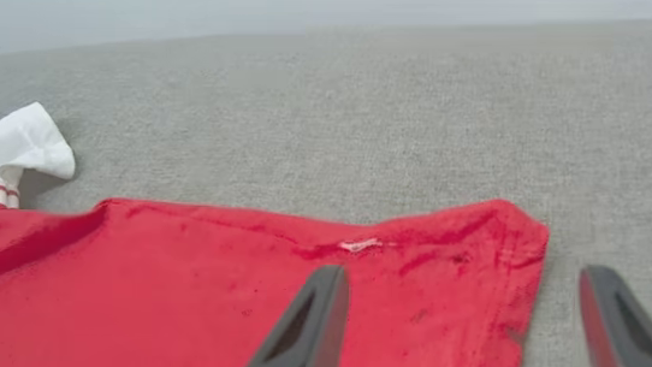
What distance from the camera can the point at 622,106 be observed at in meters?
0.31

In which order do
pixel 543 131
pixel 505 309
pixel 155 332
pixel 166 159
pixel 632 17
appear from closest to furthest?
1. pixel 505 309
2. pixel 155 332
3. pixel 543 131
4. pixel 166 159
5. pixel 632 17

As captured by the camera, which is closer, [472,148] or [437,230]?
[437,230]

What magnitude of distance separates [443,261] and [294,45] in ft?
0.90

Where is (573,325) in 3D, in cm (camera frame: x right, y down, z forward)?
(9.4, 5.4, 20.9)

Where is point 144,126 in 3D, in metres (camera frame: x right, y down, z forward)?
(-0.108, -0.034, 0.403)

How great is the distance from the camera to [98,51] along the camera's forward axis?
1.806 ft

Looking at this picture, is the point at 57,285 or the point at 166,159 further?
the point at 166,159

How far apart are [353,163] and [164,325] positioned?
0.403ft

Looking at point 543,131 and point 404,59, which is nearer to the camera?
point 543,131

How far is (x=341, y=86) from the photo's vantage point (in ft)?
1.29

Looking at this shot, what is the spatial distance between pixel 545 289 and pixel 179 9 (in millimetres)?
581

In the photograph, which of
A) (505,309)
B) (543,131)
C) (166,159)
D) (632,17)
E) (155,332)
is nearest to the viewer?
(505,309)

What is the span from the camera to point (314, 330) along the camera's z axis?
0.295ft

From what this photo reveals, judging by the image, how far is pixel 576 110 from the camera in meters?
0.31

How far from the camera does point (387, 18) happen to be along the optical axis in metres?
0.63

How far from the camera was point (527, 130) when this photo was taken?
0.31 meters

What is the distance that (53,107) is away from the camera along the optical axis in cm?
45.7

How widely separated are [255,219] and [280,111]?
109mm

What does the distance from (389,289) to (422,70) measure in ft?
0.64

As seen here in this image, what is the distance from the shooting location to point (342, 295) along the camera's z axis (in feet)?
0.33

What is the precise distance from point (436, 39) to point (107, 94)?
0.23 metres

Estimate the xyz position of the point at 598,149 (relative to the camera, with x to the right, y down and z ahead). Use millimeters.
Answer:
(138, -19, 284)
